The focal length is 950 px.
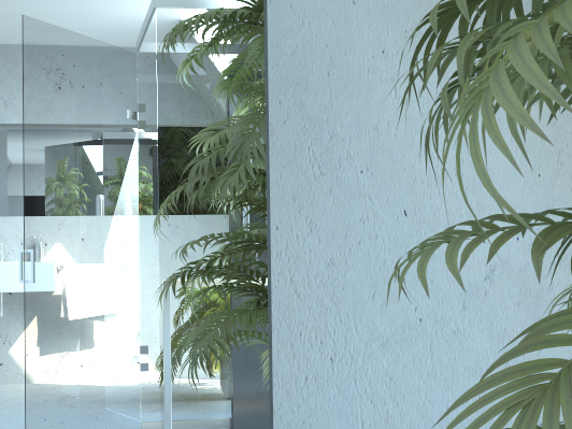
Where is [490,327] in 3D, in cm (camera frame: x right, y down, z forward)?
(43, 24, 205)

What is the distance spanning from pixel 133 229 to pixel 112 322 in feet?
0.62

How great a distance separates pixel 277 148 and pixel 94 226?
0.40m

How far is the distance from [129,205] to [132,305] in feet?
0.65

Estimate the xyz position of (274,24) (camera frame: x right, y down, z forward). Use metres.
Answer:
(-0.02, -0.39, 1.96)

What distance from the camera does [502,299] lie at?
2053 mm

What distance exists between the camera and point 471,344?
203cm

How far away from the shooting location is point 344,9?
1.99m

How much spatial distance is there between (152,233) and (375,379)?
550 millimetres

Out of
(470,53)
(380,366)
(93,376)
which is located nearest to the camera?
(470,53)

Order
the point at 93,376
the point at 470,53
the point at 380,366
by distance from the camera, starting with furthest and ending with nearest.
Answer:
1. the point at 380,366
2. the point at 93,376
3. the point at 470,53

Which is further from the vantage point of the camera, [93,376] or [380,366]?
[380,366]

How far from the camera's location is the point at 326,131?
197 centimetres

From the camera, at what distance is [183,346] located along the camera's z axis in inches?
75.1

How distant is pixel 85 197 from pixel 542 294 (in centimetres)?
99

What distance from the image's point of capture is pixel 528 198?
2073 mm

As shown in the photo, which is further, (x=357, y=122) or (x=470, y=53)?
(x=357, y=122)

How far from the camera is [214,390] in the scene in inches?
75.6

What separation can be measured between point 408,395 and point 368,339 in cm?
14

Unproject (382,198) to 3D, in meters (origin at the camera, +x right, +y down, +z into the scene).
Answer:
(0.20, -0.03, 2.00)

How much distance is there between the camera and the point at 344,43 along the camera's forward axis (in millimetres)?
1988

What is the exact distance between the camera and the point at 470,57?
1.09m

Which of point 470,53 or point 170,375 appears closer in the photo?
point 470,53
